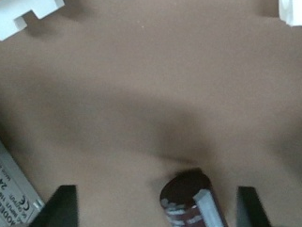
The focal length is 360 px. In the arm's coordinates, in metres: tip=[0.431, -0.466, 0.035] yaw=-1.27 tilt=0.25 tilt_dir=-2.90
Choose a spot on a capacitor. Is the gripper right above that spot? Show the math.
Capacitor: pixel (198, 219)
Spot straight below the gripper: (162, 161)
Offset right in the picture ≈ 0.019 m
Offset up in the picture ≈ -0.013 m
Picture right, in the arm's axes = (cos(yaw), sin(yaw)) = (cos(-1.27), sin(-1.27)) = (0.296, -0.955)
Picture up, in the arm's axes = (-sin(yaw), cos(yaw)) = (0.955, 0.296)
Move = offset right × picture right + offset up × picture up = 0.019 × (0.296, -0.955) + (-0.013) × (0.955, 0.296) = (-0.007, -0.022) m
Target = tip + move = (0.431, -0.466) + (-0.007, -0.022) = (0.424, -0.488) m
Length of the move = √((-0.007)² + (-0.022)²) = 0.023 m
Lined up (within 0.02 m)? 0.023 ≥ 0.02, so no
